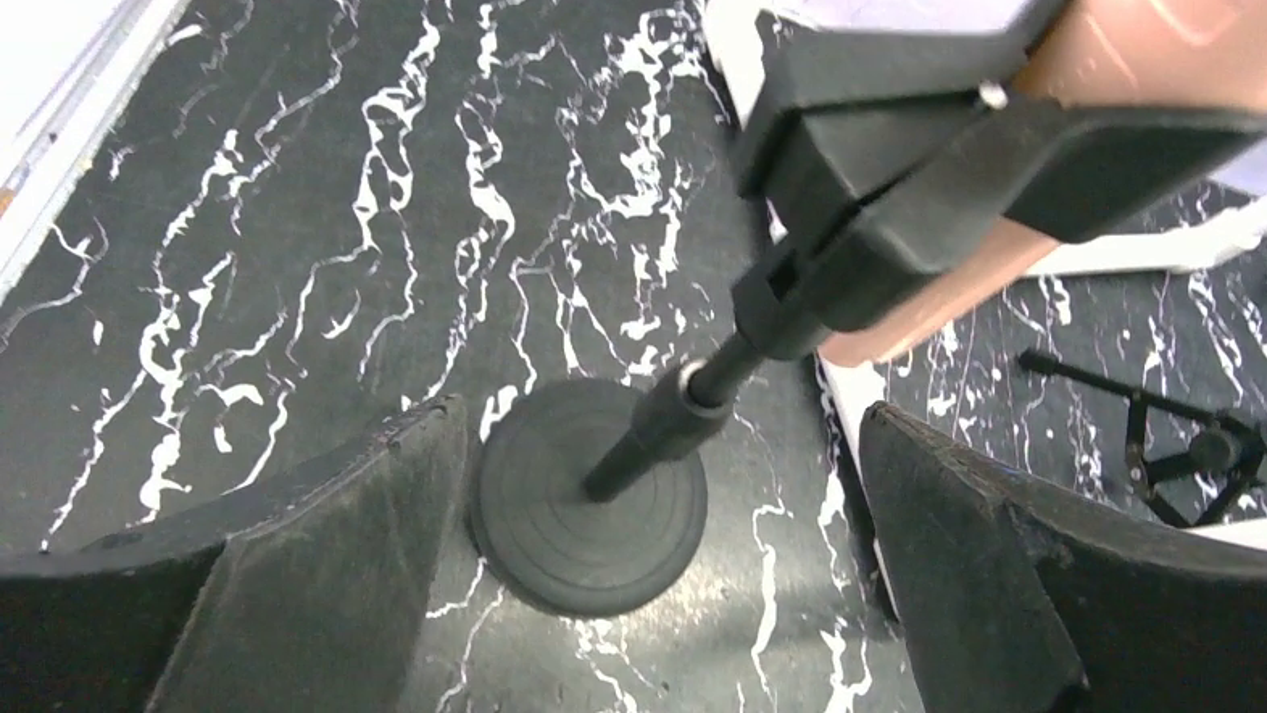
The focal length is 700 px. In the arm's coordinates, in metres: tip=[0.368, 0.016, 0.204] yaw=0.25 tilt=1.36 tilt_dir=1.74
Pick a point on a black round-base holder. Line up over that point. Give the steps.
Black round-base holder: pixel (585, 558)
Going straight down, the gripper lands at: (659, 415)
Gap right in the image: about 0.024 m, ignoring height (the point only appears left of the landing spot because of the viewpoint)
Gap up in the image: about -0.002 m
Image right, in the arm's axes = (cos(yaw), sin(yaw)) = (cos(0.25), sin(0.25)) = (0.969, 0.247)
Image up, in the arm's axes = (-sin(yaw), cos(yaw)) = (-0.247, 0.969)
Move = gap right * image right + gap up * image up = 0.024 * (0.969, 0.247) + (-0.002) * (-0.247, 0.969) = (0.024, 0.004) m
Target = tip + move = (0.368, 0.016) + (0.024, 0.004) = (0.392, 0.020) m
Distance to move = sqrt(0.024^2 + 0.004^2) = 0.024 m
Lined up before the move (within 0.02 m)? 0.024 >= 0.02, so no
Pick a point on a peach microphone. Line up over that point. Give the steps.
Peach microphone: pixel (1208, 23)
Going straight down, the gripper lands at: (659, 415)
Gap right in the image: about 0.041 m
Gap up in the image: about 0.024 m
Image right, in the arm's axes = (cos(yaw), sin(yaw)) = (cos(0.25), sin(0.25)) = (0.969, 0.247)
Image up, in the arm's axes = (-sin(yaw), cos(yaw)) = (-0.247, 0.969)
Move = gap right * image right + gap up * image up = 0.041 * (0.969, 0.247) + 0.024 * (-0.247, 0.969) = (0.034, 0.033) m
Target = tip + move = (0.368, 0.016) + (0.034, 0.033) = (0.402, 0.049) m
Distance to move = sqrt(0.034^2 + 0.033^2) = 0.047 m
Lined up before the move (within 0.02 m)? 0.047 >= 0.02, so no
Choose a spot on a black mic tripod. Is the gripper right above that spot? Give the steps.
Black mic tripod: pixel (1237, 442)
Going straight down, the gripper lands at: (659, 415)
Gap right in the image: about 0.347 m
Gap up in the image: about 0.059 m, ignoring height (the point only appears below the landing spot because of the viewpoint)
Image right, in the arm's axes = (cos(yaw), sin(yaw)) = (cos(0.25), sin(0.25)) = (0.969, 0.247)
Image up, in the arm's axes = (-sin(yaw), cos(yaw)) = (-0.247, 0.969)
Move = gap right * image right + gap up * image up = 0.347 * (0.969, 0.247) + 0.059 * (-0.247, 0.969) = (0.322, 0.143) m
Target = tip + move = (0.368, 0.016) + (0.322, 0.143) = (0.690, 0.159) m
Distance to move = sqrt(0.322^2 + 0.143^2) = 0.352 m
Lined up (within 0.02 m)? 0.352 >= 0.02, so no
